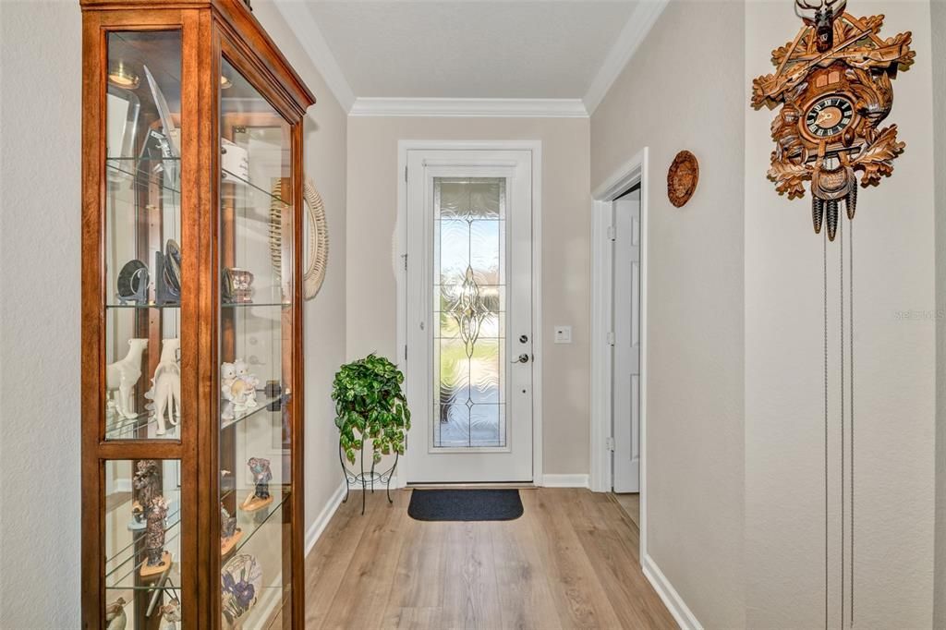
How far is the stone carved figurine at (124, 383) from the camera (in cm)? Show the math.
Opposite edges: (132, 338), (120, 417)
Real size ≈ 19.3 cm
Size in the image = √((132 − 120)² + (417 − 338)²) = 80 px
Focal length ≈ 490 px
Distance = focal length × real size / size in the image = 490 × 19.3 / 80 = 118.2 cm
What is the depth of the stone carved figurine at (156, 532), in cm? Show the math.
Opposite edges: (156, 495), (156, 569)
Real size ≈ 18.1 cm
Size in the image = 569 − 495 = 74 px
Distance = focal length × real size / size in the image = 490 × 18.1 / 74 = 119.9 cm
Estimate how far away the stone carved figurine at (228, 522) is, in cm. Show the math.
Opposite edges: (223, 503), (225, 538)
Real size ≈ 9.4 cm
Size in the image = √((225 − 223)² + (538 − 503)²) = 35 px
Distance = focal length × real size / size in the image = 490 × 9.4 / 35 = 131.6 cm
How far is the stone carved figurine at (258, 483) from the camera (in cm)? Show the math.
Opposite edges: (262, 457), (255, 511)
Real size ≈ 16.5 cm
Size in the image = √((262 − 255)² + (511 − 457)²) = 54 px
Distance = focal length × real size / size in the image = 490 × 16.5 / 54 = 149.7 cm
